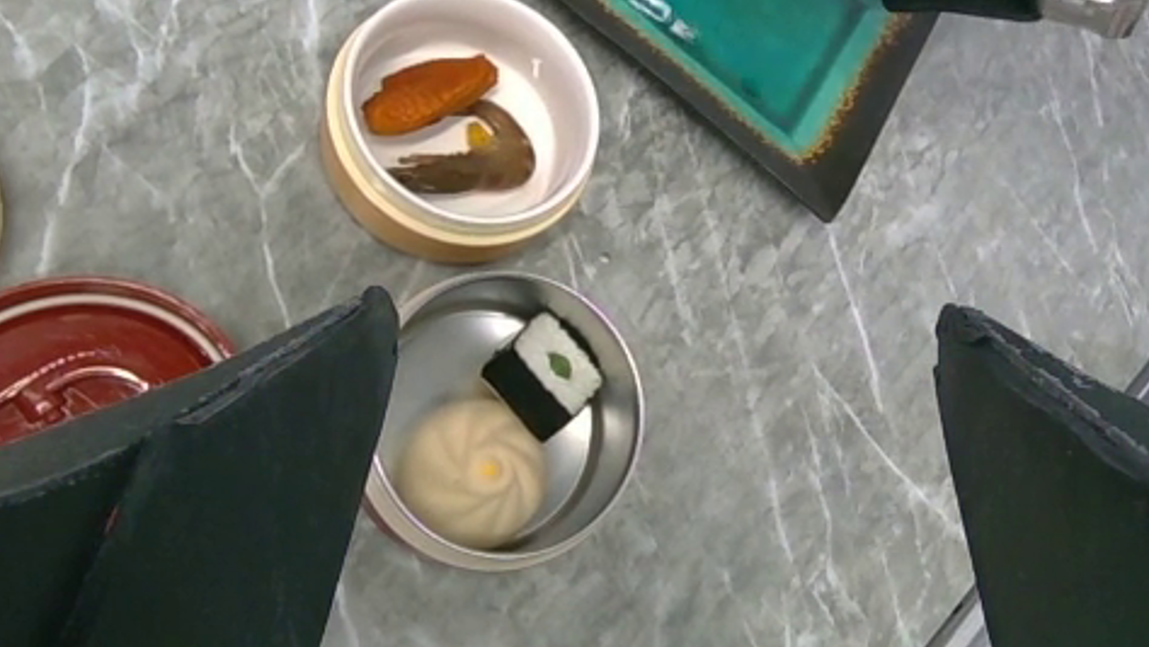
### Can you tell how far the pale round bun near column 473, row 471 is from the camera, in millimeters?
359 mm

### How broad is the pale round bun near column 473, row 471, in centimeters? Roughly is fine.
6 cm

